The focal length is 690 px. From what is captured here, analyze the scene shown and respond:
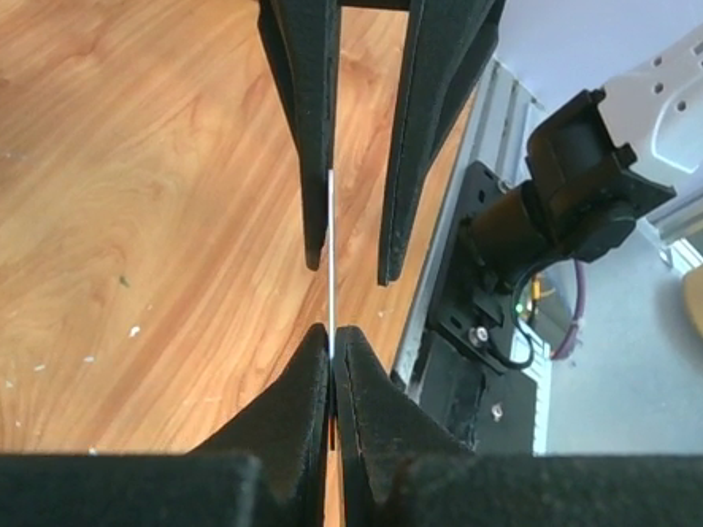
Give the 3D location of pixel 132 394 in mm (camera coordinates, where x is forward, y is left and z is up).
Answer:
(300, 96, -57)

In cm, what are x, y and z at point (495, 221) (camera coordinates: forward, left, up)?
(49.5, -10.4, 3.1)

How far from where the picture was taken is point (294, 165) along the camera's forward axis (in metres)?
0.447

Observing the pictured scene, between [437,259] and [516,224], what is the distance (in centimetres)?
6.1

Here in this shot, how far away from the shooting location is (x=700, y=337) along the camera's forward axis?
0.740 m

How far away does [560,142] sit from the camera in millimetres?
436

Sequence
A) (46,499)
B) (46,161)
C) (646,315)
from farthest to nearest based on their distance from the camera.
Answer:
(646,315) > (46,161) > (46,499)

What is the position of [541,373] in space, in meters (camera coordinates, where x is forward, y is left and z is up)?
(0.511, -0.141, -0.081)

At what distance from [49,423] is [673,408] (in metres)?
0.542

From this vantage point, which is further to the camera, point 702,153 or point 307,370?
point 702,153

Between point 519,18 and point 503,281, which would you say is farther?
point 519,18

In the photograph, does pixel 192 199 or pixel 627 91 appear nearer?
pixel 192 199

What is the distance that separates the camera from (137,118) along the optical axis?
1.240 feet

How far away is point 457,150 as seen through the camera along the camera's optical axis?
1.967 feet

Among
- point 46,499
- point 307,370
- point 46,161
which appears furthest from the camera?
point 46,161

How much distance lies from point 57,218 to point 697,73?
34.0 centimetres

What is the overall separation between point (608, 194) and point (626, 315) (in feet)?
0.893

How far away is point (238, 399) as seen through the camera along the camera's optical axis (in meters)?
0.335

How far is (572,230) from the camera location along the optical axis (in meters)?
0.441

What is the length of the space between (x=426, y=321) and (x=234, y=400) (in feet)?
0.549

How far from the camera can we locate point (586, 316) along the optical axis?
0.599 m

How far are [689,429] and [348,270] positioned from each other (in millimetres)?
392

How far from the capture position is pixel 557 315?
22.27 inches
